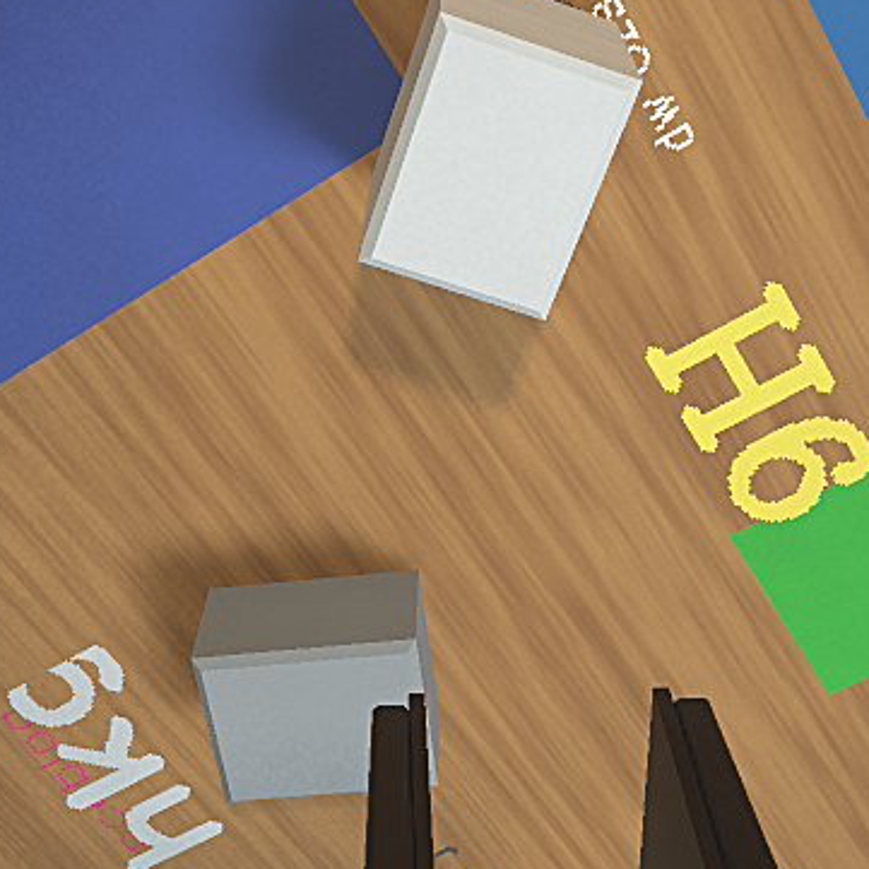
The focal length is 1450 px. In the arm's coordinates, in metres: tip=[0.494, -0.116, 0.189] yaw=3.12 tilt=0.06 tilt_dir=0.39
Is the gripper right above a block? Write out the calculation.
Block: at (497, 143)
Where the gripper would land: (495, 229)
Error right in the picture ~ 0.000 m
Error up in the picture ~ 0.022 m
Picture right, in the arm's axes = (cos(yaw), sin(yaw)) = (cos(3.12), sin(3.12)) = (-1.000, 0.022)
Picture up, in the arm's axes = (-sin(yaw), cos(yaw)) = (-0.022, -1.000)
Move = error right * picture right + error up * picture up = 0.000 * (-1.000, 0.022) + 0.022 * (-0.022, -1.000) = (0.000, -0.022) m
Goal = tip + move = (0.494, -0.116) + (0.000, -0.022) = (0.494, -0.138) m
Length of the move = sqrt(0.000**2 + (-0.022)**2) = 0.022 m
Lined up (within 0.02 m)? 0.022 >= 0.02, so no
